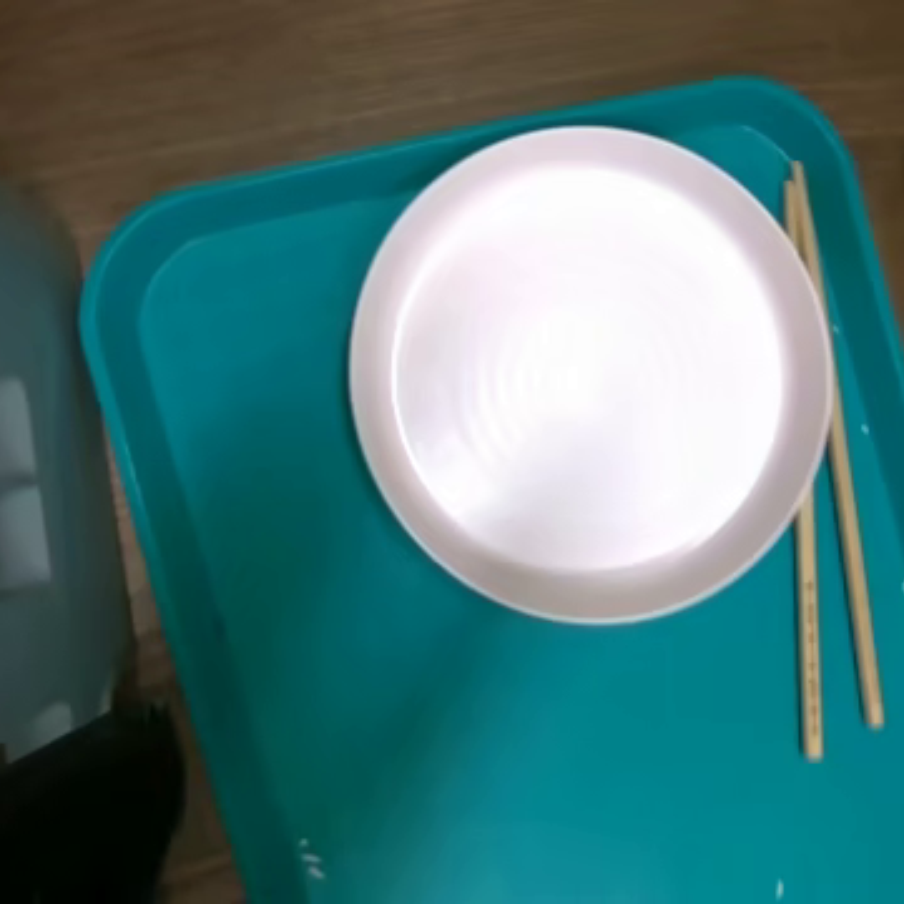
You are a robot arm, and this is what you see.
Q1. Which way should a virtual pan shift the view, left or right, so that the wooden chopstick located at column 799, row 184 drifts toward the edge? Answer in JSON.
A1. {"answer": "left"}

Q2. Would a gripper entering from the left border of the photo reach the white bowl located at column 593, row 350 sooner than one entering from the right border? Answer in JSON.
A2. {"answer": "no"}

